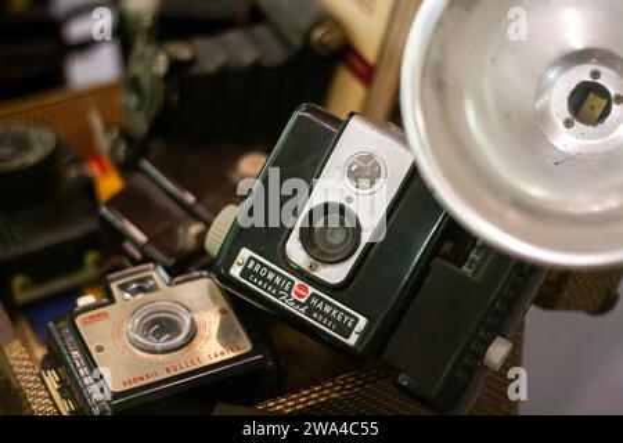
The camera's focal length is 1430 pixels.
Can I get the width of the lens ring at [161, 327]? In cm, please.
Around 3 cm across.

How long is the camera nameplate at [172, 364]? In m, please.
Probably 0.07 m.

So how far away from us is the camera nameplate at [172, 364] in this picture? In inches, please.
Depth: 26 in.

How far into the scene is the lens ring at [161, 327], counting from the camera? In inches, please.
Approximately 27 in.

